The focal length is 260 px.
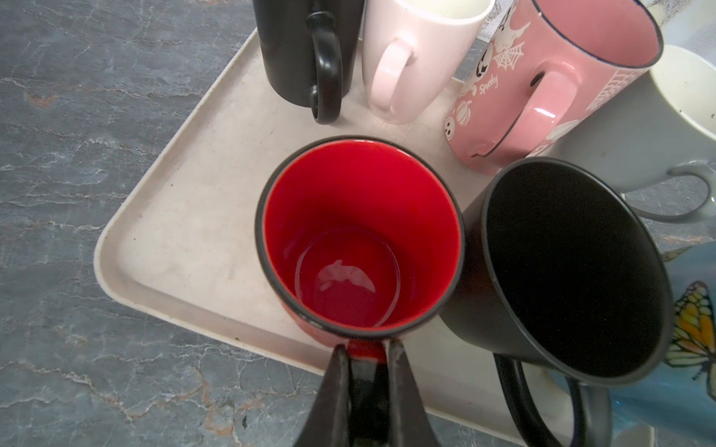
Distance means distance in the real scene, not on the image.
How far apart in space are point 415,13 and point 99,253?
22.6 centimetres

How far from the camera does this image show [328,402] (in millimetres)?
66

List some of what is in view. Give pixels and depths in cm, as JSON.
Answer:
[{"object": "dark handle", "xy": [364, 372], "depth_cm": 7.9}]

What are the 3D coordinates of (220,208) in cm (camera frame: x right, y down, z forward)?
(-9.9, -1.1, 19.1)

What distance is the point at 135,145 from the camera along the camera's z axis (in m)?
0.201

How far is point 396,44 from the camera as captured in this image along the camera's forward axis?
14.7 centimetres

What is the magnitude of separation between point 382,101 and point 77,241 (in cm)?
21.4

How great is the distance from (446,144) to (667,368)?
0.630 feet

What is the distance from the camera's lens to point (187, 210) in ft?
0.616

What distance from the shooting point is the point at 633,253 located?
0.118m

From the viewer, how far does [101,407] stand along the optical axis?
15.2 cm

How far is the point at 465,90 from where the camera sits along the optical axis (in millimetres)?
202

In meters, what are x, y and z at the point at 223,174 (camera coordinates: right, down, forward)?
(-0.101, -0.035, 0.200)

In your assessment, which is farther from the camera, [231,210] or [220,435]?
[231,210]

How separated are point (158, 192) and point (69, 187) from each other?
0.058 metres

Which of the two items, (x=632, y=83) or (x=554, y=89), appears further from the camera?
(x=632, y=83)

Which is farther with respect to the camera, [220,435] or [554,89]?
[220,435]

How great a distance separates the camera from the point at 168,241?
0.588 feet
